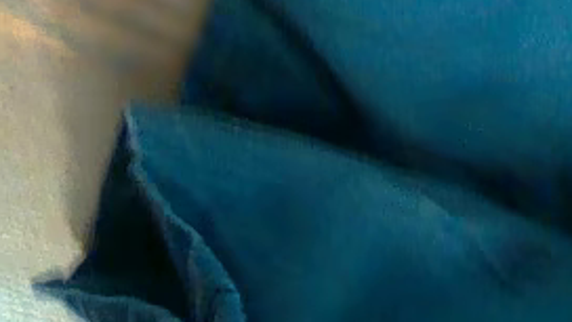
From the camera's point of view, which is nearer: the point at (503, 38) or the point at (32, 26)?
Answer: the point at (32, 26)
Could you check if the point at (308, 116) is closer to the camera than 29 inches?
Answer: yes
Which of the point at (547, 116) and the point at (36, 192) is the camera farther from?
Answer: the point at (547, 116)
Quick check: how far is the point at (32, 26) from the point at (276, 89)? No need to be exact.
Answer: 5 inches
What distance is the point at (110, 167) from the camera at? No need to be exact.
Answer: 12 inches
